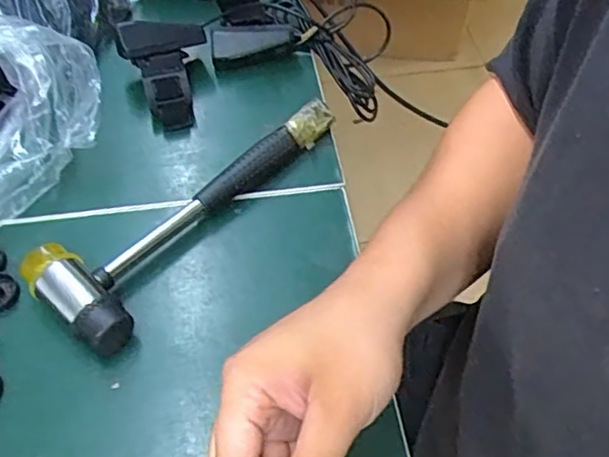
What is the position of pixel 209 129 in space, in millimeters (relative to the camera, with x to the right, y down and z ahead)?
(-77, -80, 488)

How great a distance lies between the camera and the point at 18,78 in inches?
17.60

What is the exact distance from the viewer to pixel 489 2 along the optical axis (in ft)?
4.533

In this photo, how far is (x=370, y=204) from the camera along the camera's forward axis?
1355mm

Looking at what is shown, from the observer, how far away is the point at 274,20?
510mm

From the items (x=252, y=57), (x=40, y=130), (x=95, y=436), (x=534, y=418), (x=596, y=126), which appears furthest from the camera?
(x=252, y=57)

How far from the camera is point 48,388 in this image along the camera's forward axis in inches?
14.81

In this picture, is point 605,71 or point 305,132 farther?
point 305,132

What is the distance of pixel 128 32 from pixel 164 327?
24.5 centimetres

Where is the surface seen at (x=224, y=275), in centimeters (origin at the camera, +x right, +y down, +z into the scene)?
(-5.5, 3.2, 42.0)

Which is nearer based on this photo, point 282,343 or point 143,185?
point 282,343

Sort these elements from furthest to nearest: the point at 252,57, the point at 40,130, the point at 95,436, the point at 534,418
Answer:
the point at 252,57 > the point at 40,130 > the point at 95,436 > the point at 534,418

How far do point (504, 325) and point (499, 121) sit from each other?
149 millimetres

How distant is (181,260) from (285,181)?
98 mm

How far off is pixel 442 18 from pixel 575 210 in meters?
1.233

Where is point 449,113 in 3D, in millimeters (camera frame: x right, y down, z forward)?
(402, -320, 1677)

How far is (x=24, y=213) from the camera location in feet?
1.423

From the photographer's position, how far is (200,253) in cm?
42.8

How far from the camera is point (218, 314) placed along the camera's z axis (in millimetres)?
403

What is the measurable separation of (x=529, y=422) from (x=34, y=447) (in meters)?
0.271

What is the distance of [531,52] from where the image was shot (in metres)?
0.356

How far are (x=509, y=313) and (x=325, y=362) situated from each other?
0.091 m

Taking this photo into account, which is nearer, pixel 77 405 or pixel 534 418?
pixel 534 418
